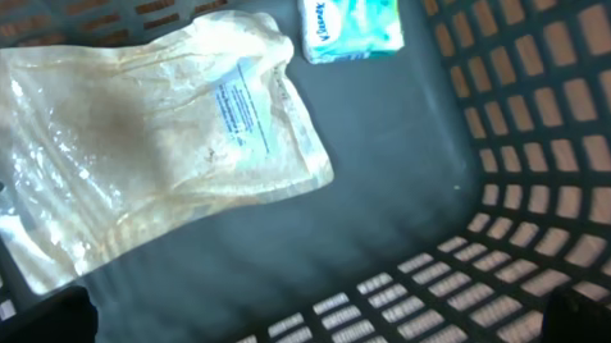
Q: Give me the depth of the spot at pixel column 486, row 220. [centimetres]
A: approx. 32.5cm
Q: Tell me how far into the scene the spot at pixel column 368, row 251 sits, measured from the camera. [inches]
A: approx. 13.3in
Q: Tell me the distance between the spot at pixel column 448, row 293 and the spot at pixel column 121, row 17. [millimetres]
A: approx. 268mm
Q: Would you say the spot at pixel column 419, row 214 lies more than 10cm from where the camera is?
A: yes
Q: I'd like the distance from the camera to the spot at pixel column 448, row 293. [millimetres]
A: approx. 269mm
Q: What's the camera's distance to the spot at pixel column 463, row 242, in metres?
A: approx. 0.320m
